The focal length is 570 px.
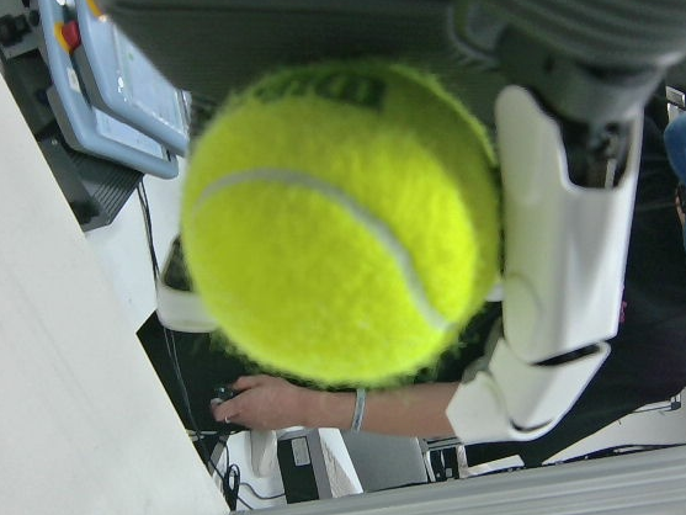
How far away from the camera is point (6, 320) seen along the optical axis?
1.568 feet

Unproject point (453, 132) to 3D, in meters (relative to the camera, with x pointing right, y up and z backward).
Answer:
(0.017, 0.019, -0.088)

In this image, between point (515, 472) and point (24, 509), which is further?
point (515, 472)

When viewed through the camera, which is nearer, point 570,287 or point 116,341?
point 570,287

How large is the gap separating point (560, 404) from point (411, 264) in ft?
0.166

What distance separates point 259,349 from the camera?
0.320ft

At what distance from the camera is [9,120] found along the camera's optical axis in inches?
21.02

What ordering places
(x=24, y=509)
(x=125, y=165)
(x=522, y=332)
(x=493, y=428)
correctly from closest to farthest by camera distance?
(x=522, y=332), (x=493, y=428), (x=24, y=509), (x=125, y=165)

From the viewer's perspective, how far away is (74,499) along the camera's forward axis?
50.1 cm

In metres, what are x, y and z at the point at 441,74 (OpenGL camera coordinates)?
(0.015, 0.027, -0.085)

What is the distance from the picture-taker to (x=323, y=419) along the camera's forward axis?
826 mm

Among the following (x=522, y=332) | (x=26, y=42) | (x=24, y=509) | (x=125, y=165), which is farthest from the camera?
(x=125, y=165)

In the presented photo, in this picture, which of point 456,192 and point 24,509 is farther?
point 24,509

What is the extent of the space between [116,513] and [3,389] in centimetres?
17.6

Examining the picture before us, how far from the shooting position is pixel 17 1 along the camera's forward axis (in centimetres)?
59.2

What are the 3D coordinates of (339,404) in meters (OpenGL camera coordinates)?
(-0.005, -0.214, -0.826)

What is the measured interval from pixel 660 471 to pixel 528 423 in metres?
0.597

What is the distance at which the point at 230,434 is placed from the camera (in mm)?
883

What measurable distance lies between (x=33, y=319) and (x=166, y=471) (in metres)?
0.243

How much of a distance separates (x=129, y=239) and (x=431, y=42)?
0.745 m

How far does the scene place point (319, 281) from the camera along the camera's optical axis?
87 mm

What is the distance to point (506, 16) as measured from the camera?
0.214 ft

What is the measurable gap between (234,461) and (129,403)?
1.246 ft
